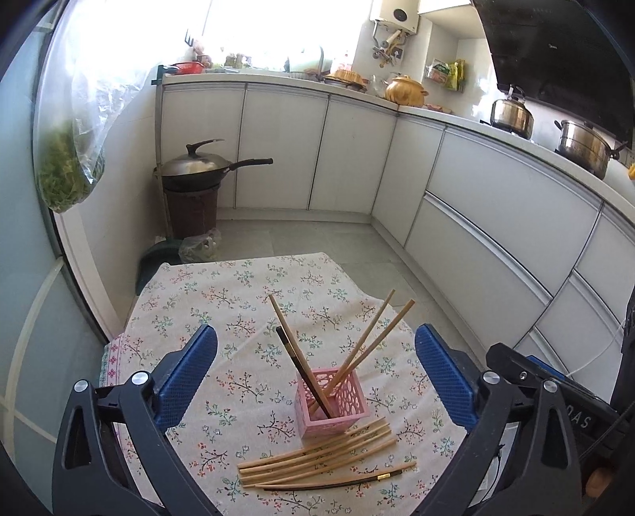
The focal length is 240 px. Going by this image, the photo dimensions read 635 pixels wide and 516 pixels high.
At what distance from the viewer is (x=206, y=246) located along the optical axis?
80.6 centimetres

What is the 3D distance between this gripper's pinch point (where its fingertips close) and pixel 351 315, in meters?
0.40

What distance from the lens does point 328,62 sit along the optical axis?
1231mm

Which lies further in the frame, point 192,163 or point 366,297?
point 192,163

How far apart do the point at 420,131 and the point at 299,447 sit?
48.70 inches

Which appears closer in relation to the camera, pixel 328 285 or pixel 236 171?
pixel 328 285

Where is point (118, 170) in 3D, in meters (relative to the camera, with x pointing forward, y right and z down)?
(0.544, -0.631, -0.282)

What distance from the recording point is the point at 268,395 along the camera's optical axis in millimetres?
337

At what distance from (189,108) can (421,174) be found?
1114 mm

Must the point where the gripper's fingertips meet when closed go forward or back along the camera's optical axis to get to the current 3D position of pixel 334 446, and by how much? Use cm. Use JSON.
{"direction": "forward", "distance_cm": 14.7}

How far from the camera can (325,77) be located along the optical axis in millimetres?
1148

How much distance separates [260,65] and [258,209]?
1038 mm

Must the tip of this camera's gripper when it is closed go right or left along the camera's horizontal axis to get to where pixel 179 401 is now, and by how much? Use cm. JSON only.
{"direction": "left", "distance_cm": 5.1}

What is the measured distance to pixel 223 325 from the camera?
1.380 ft

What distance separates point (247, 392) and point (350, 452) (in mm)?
184

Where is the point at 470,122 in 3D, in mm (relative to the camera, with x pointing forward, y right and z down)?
(675, 572, -510)

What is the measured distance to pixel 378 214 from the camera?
1.40 meters

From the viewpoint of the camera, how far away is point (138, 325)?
0.37 meters

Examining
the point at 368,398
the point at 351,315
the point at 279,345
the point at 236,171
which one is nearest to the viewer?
the point at 368,398

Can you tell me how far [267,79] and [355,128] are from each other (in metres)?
0.51

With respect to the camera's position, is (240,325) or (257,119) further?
(257,119)

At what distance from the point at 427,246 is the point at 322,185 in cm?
63.6

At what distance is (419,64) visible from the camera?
1177 millimetres

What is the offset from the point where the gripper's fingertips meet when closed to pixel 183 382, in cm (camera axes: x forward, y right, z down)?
(-5.6, -5.1, 1.2)

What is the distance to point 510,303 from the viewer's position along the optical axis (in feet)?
1.99

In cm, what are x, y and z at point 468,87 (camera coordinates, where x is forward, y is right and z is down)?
(109.7, 101.0, -115.7)

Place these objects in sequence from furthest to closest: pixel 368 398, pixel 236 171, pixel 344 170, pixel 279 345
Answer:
pixel 344 170
pixel 236 171
pixel 279 345
pixel 368 398
